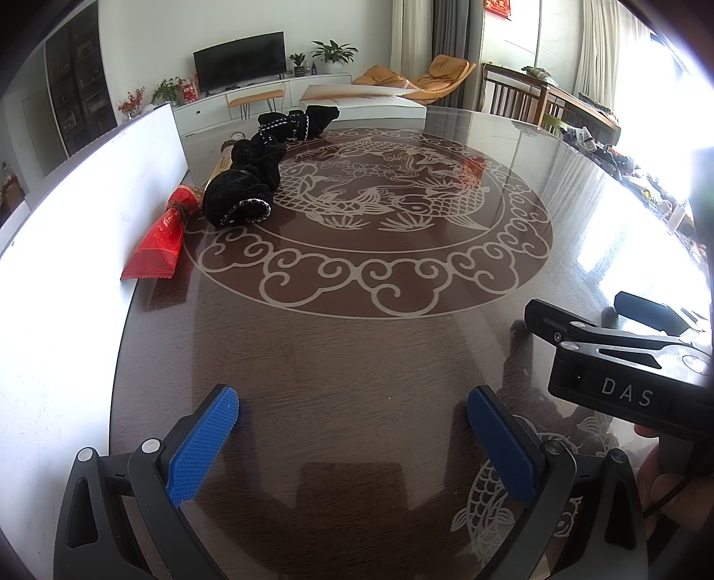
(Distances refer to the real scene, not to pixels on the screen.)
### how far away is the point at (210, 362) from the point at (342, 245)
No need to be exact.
roughly 11 centimeters

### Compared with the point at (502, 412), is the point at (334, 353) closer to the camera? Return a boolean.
false

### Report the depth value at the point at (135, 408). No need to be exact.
11 centimeters or so.

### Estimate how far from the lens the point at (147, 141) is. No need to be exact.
Roughly 17 centimeters.

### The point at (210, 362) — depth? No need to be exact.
The point at (210, 362) sits about 12 centimeters away.

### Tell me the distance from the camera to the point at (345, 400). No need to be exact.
It's 11 centimeters away.

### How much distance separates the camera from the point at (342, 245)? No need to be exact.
It's about 17 centimeters away.

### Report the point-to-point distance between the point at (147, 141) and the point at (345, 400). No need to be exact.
It's about 27 centimeters.

